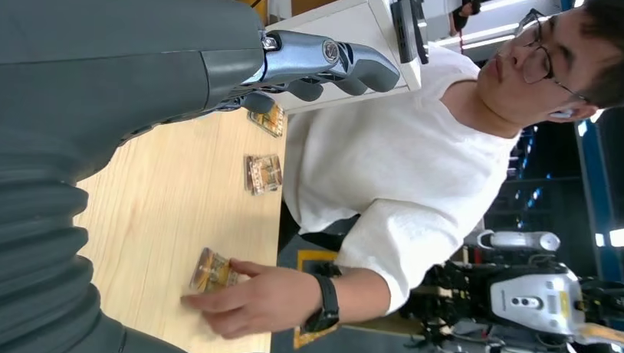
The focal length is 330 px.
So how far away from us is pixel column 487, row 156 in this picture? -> 619 mm
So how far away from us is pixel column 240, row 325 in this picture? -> 408 mm
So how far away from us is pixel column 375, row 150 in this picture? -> 667 mm
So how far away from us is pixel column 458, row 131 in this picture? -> 615 mm
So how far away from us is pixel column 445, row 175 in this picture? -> 625 mm
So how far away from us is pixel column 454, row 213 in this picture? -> 629 mm
